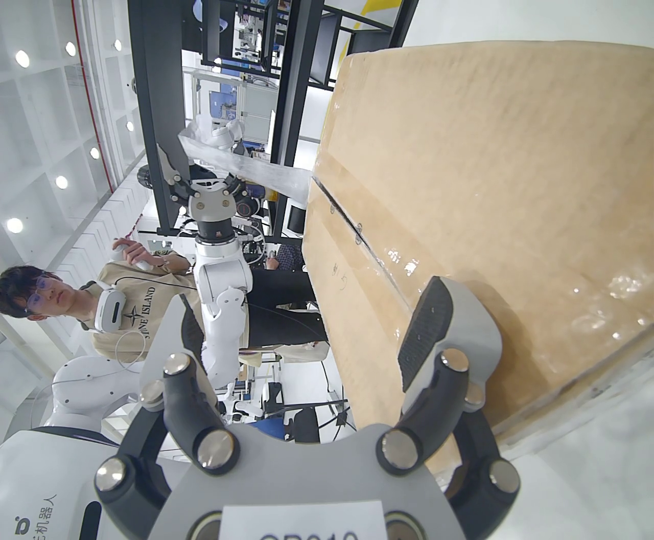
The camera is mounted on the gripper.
Q1. Please compare the box near (340, 270) and the point at (302, 516) and say which is nearer to the camera.
A1. the point at (302, 516)

Q2. How far is the point at (522, 388) to the box near (340, 270)?
A2. approx. 163 millimeters

Q3. Judging from the image, how far is the point at (369, 116) from the point at (457, 361)?
A3. approx. 178 millimeters

Q4. From the camera, how far is the point at (105, 133)?
A4. approx. 4297 millimeters

